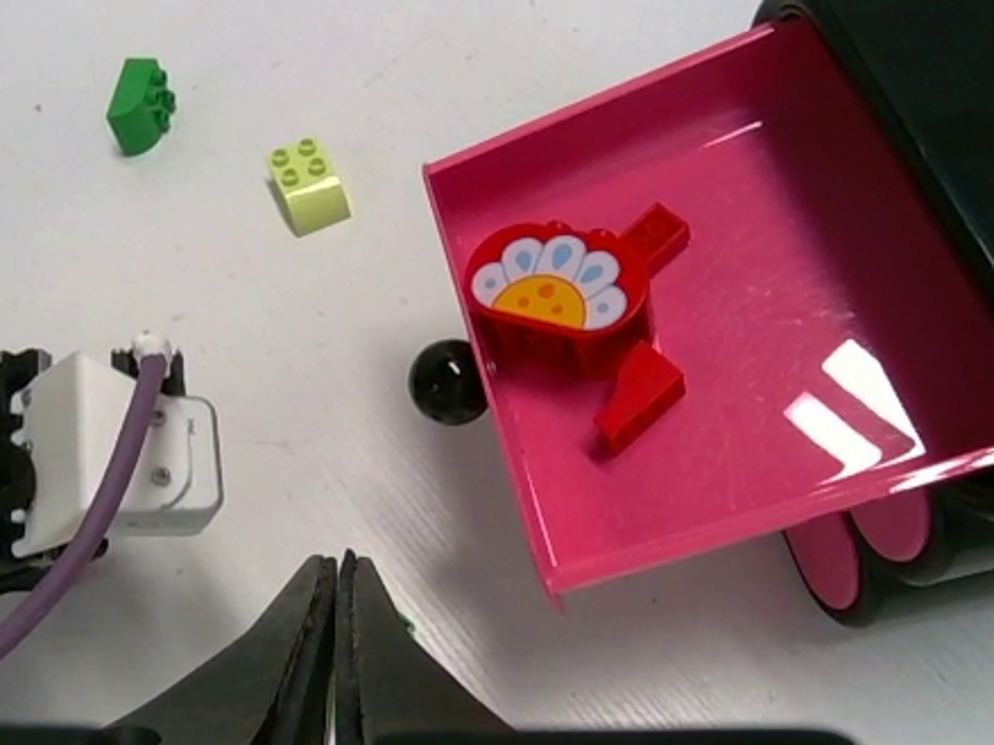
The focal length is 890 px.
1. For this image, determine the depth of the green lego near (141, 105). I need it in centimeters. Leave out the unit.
51
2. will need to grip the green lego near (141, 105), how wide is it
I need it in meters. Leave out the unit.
0.03
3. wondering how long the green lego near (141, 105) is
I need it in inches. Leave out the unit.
2
